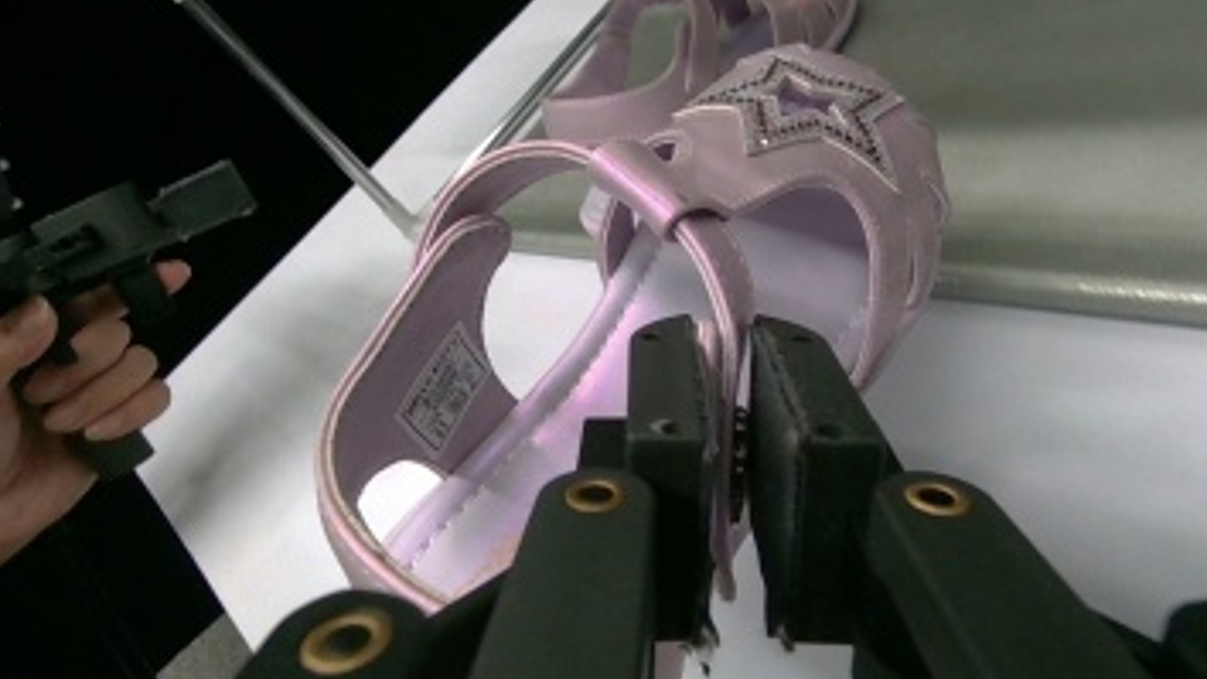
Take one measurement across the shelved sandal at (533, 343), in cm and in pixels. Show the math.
Real span ≈ 14.8 cm
Edge pixels: (317, 457), (933, 134)
Span in pixels = sqrt((933 - 317)^2 + (457 - 134)^2) = 696 px
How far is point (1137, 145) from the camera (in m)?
0.211
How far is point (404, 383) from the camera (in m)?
0.165
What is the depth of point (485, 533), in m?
0.163
